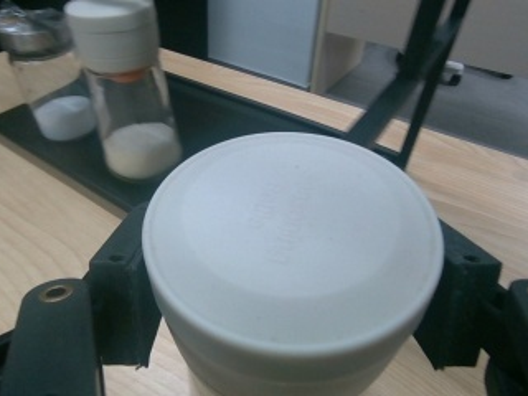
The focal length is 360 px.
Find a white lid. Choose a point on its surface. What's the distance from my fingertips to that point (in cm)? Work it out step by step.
Where the fingertips would meet: at (272, 219), depth ~ 11.2 cm
White lid: at (114, 28), depth ~ 22.5 cm
Ahead = object depth - fingertip depth = 22.5 - 11.2 = 11.3 cm
Right of the fingertips ~ -9.0 cm
Down from the fingertips ~ -11.3 cm
Straight-line distance = sqrt(ahead**2 + right**2 + down**2) = sqrt(11.3**2 + (-9.0)**2 + (-11.3)**2) = 18.3 cm
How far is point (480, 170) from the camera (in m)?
0.361
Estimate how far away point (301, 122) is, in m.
0.391
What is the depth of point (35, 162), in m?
0.358
